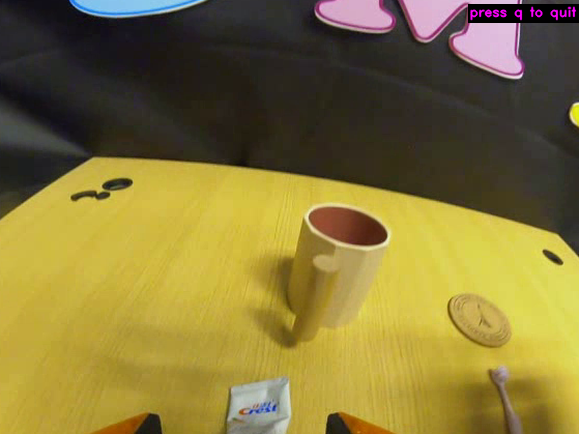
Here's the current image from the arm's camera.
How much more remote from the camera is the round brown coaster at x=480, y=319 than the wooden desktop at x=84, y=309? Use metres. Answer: 0.074 m.
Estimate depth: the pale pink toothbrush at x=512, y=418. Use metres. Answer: 0.203 m.
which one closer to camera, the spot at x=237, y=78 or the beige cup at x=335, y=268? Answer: The beige cup at x=335, y=268.
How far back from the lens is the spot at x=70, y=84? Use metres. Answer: 0.473 m.
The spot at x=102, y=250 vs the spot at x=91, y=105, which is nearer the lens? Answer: The spot at x=102, y=250.
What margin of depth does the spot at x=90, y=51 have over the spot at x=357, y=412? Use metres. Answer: 0.226 m.
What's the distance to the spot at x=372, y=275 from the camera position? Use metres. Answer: 0.275 m.
